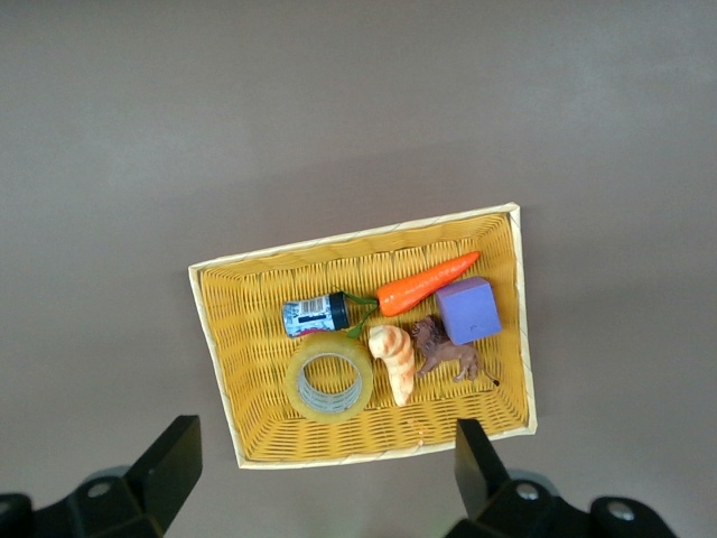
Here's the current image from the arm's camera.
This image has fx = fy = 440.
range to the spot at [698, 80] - 52.0 centimeters
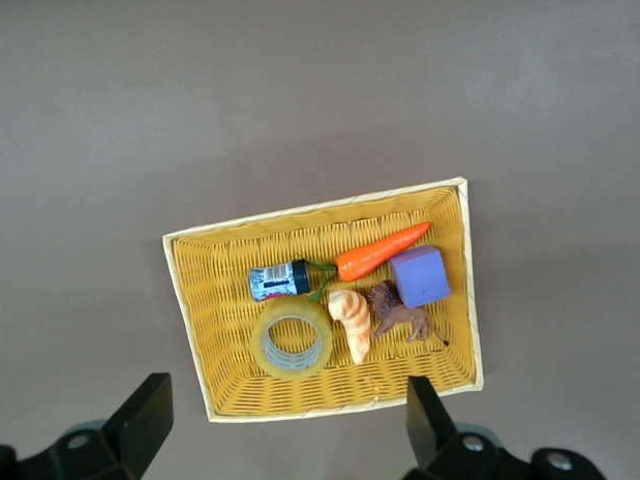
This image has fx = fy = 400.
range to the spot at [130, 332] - 60.4 centimeters
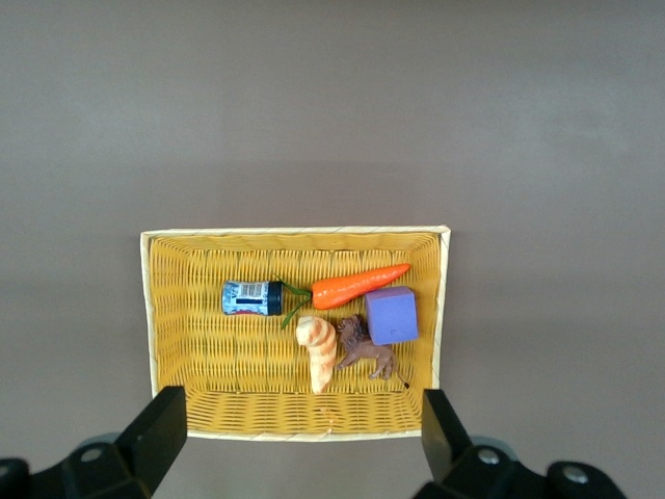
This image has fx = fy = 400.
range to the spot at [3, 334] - 58.0 centimeters
